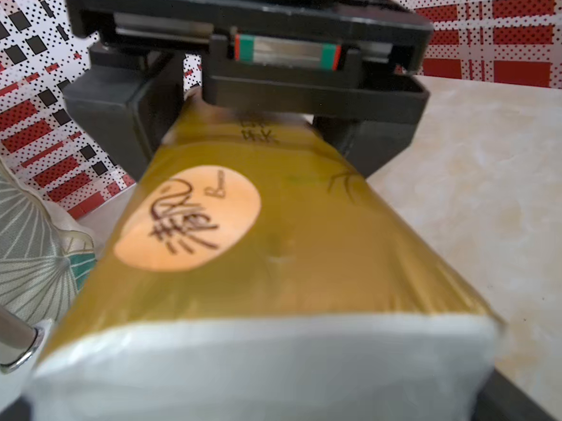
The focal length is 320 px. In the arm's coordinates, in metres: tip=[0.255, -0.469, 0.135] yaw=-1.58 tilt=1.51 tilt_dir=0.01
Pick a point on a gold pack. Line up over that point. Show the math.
Gold pack: pixel (268, 229)
Going straight down, the gripper lands at: (270, 346)
Error right in the image ~ 0.016 m
Error up in the image ~ -0.010 m (as if seen from straight overhead; perspective puts the point's pixel above the landing spot)
Image right, in the arm's axes = (cos(yaw), sin(yaw)) = (cos(-1.58), sin(-1.58)) = (-0.009, -1.000)
Image up, in the arm's axes = (-sin(yaw), cos(yaw)) = (1.000, -0.009)
Move = error right * image right + error up * image up = 0.016 * (-0.009, -1.000) + (-0.010) * (1.000, -0.009) = (-0.010, -0.016) m
Target = tip + move = (0.255, -0.469) + (-0.010, -0.016) = (0.245, -0.485) m
Distance to move = sqrt((-0.010)**2 + (-0.016)**2) = 0.019 m
Already lined up (within 0.02 m)? 0.019 < 0.02, so yes
